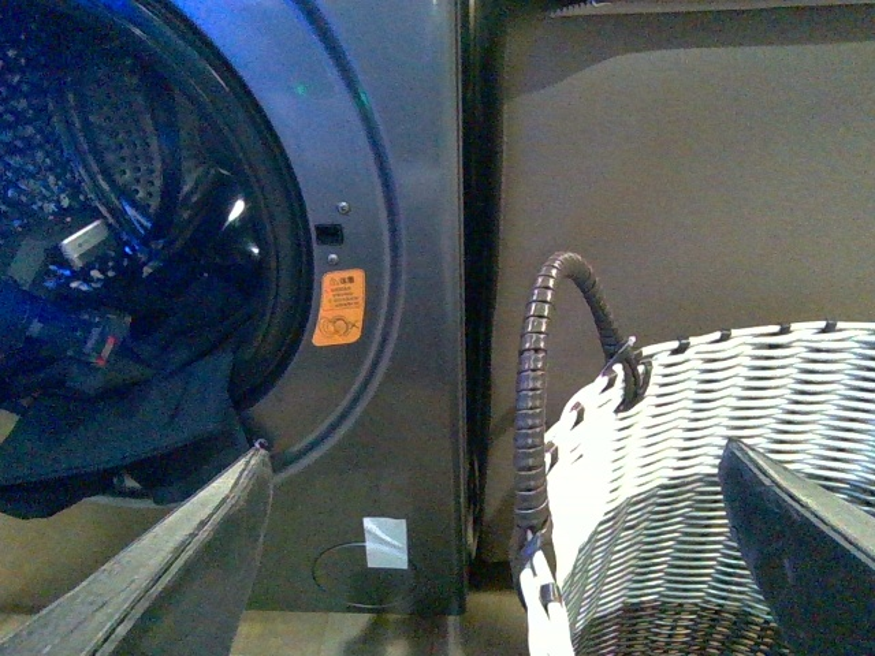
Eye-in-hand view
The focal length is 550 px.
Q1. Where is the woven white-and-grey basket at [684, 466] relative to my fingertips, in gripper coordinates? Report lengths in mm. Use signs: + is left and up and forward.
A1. (-162, -197, 204)

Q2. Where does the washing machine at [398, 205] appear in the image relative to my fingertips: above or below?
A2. Above.

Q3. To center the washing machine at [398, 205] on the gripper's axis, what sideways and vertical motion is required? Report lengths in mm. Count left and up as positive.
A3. (34, -34)

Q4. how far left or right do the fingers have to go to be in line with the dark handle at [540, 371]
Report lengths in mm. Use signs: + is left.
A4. -29

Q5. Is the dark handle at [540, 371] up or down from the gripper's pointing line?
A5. down

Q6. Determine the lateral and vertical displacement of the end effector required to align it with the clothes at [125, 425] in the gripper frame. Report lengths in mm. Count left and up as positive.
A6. (255, -205)

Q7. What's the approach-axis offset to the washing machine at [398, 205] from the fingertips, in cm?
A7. 26.8

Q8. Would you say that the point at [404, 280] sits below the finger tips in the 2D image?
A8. No.

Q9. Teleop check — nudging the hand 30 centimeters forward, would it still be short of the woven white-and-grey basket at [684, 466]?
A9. No.

